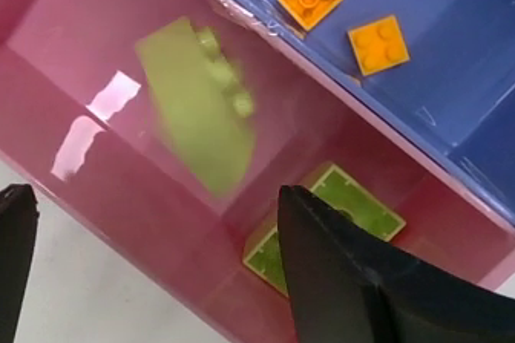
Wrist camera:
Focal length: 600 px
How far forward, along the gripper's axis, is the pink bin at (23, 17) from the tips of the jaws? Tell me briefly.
9.6 cm more.
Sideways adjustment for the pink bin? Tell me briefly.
Approximately 5.2 cm left.
